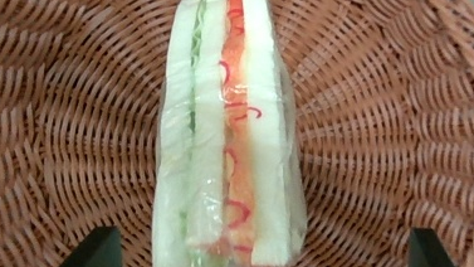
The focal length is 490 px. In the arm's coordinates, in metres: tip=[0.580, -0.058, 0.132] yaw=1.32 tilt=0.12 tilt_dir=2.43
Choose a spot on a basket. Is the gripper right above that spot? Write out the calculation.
Basket: at (38, 103)
Spot straight below the gripper: (269, 222)
Error right in the image ≈ -0.132 m
Error up in the image ≈ 0.033 m
Image right, in the arm's axes = (cos(yaw), sin(yaw)) = (cos(1.32), sin(1.32)) = (0.248, 0.969)
Image up, in the arm's axes = (-sin(yaw), cos(yaw)) = (-0.969, 0.248)
Move = error right × image right + error up × image up = -0.132 × (0.248, 0.969) + 0.033 × (-0.969, 0.248) = (-0.065, -0.120) m
Target = tip + move = (0.580, -0.058) + (-0.065, -0.120) = (0.515, -0.178) m
Length of the move = √((-0.065)² + (-0.120)²) = 0.136 m
Lined up (within 0.02 m)? 0.136 ≥ 0.02, so no
